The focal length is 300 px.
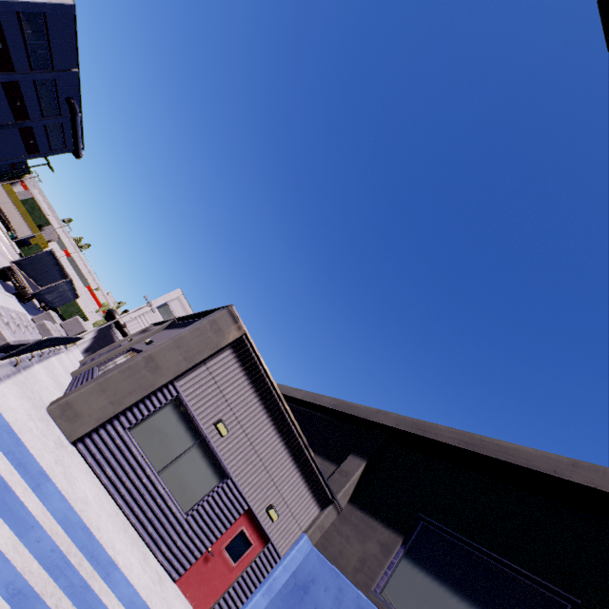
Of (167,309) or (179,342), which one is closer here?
(179,342)

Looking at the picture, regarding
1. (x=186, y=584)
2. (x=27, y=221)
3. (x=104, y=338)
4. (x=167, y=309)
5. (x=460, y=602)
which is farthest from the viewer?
(x=27, y=221)

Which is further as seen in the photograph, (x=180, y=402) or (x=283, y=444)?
(x=283, y=444)

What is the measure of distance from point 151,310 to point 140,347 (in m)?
33.1

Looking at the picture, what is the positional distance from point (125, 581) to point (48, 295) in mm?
29693

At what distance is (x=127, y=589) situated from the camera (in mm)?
5371

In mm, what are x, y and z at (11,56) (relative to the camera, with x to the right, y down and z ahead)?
(-27101, -22959, 28203)

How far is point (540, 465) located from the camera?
8508 millimetres

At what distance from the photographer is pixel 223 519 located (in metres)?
9.01

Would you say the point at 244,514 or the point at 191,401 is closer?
the point at 191,401

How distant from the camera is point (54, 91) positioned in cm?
3419

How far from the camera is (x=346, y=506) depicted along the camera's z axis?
442 inches

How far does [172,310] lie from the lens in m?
43.8

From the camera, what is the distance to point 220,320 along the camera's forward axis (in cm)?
927

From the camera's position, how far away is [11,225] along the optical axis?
209 feet

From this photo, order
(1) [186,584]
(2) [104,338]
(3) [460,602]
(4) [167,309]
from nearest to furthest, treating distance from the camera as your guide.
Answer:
(3) [460,602]
(1) [186,584]
(2) [104,338]
(4) [167,309]

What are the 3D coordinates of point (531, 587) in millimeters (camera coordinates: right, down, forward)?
(5351, 6675, 7180)

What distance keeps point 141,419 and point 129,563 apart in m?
3.11

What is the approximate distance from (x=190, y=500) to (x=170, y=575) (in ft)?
5.81

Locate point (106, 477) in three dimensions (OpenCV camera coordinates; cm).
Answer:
(-490, 427, 753)

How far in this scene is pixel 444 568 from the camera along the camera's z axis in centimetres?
827

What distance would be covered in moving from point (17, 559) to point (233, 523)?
640 cm

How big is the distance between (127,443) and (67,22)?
3904 cm
